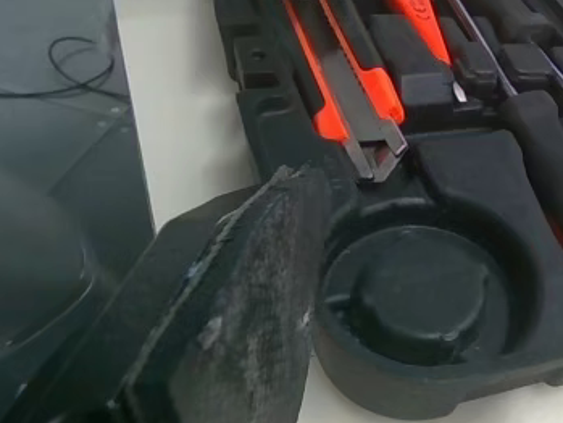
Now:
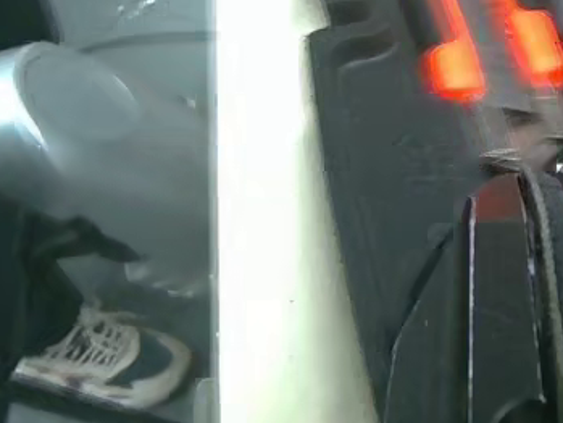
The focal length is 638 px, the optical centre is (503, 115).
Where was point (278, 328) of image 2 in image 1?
hidden
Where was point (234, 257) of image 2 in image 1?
hidden
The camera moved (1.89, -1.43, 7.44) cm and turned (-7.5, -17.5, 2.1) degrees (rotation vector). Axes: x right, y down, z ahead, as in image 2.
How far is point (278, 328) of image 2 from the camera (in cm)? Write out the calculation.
In image 1: hidden, so can't triangulate
Estimated depth ≈ 12.2 cm
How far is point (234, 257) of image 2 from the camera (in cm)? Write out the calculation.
In image 1: hidden, so can't triangulate
Estimated depth ≈ 13.2 cm
